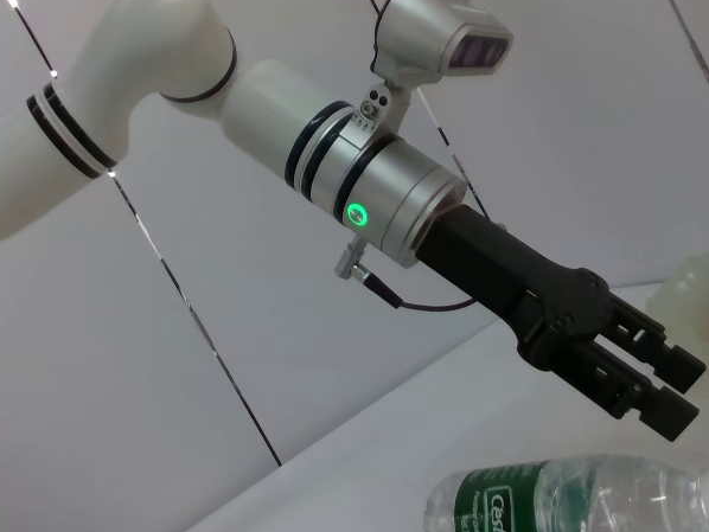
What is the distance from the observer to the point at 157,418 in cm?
87.2

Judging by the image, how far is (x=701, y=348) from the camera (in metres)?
0.53

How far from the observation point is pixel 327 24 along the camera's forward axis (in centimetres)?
90.6

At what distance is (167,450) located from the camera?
87.5 centimetres

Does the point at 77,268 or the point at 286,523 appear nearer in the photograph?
the point at 286,523

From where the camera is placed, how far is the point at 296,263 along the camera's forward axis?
2.990 feet

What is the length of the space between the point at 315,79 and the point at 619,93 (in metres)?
0.38

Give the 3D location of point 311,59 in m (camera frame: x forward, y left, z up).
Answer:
(0.904, 0.054, 0.260)

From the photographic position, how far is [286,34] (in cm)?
89.6

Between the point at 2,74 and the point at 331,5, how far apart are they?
0.39 metres

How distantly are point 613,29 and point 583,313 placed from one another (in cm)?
36.4

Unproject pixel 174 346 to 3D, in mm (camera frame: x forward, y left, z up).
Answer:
(876, 218, -98)

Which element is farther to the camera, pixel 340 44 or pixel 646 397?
pixel 340 44

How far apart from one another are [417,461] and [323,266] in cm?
32.6

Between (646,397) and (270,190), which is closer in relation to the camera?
(646,397)

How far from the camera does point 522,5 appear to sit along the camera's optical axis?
734 mm

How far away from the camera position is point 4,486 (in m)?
0.83

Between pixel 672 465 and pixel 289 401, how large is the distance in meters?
0.55

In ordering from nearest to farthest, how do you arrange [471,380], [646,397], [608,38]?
[646,397] → [608,38] → [471,380]

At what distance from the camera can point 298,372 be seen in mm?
914

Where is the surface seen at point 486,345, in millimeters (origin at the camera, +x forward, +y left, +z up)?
(901, -166, -100)

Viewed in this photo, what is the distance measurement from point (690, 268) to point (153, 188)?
59.7 centimetres

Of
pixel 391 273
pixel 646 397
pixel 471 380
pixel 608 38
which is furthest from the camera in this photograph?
pixel 391 273
